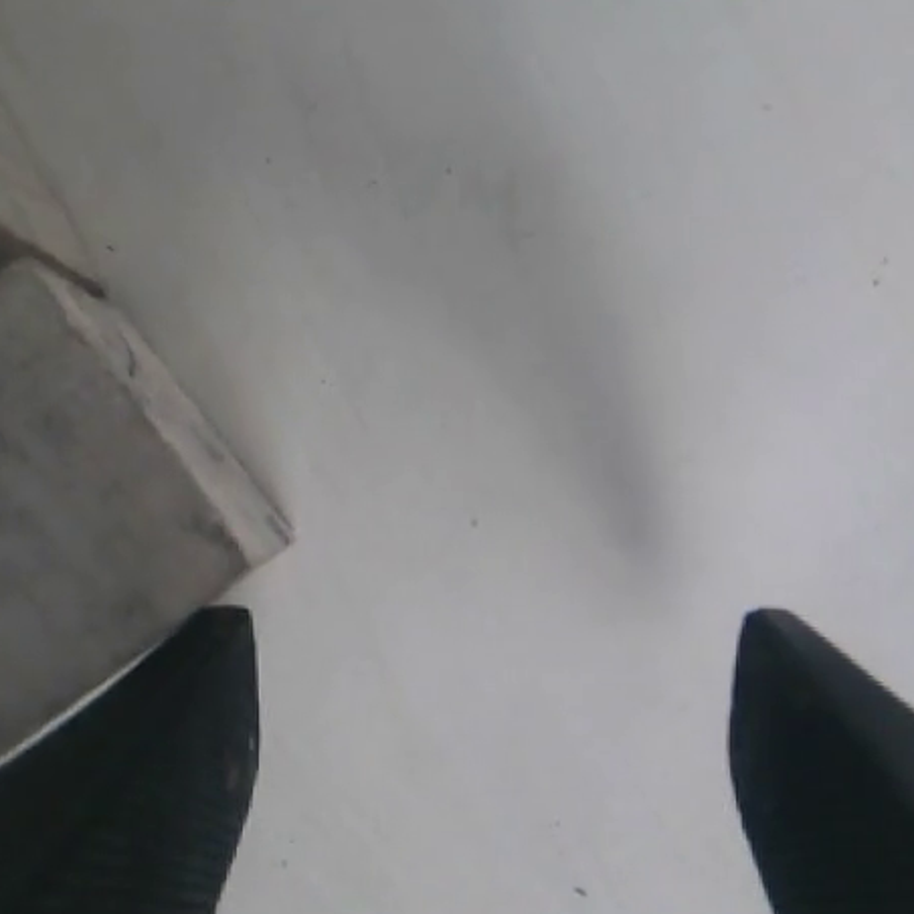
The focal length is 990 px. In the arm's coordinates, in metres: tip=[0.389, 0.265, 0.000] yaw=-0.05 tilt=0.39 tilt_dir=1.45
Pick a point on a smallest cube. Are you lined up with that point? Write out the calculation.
Smallest cube: pixel (21, 506)
Spot straight below the gripper: (481, 632)
Error right in the image ≈ -0.045 m
Error up in the image ≈ 0.020 m
Image right, in the arm's axes = (cos(yaw), sin(yaw)) = (cos(-0.05), sin(-0.05)) = (0.999, -0.050)
Image up, in the arm's axes = (-sin(yaw), cos(yaw)) = (0.050, 0.999)
Move = error right × image right + error up × image up = -0.045 × (0.999, -0.050) + 0.020 × (0.050, 0.999) = (-0.044, 0.022) m
Goal = tip + move = (0.389, 0.265) + (-0.044, 0.022) = (0.345, 0.287) m
Length of the move = √((-0.044)² + 0.022²) = 0.049 m
Lined up (within 0.02 m)? 0.049 ≥ 0.02, so no
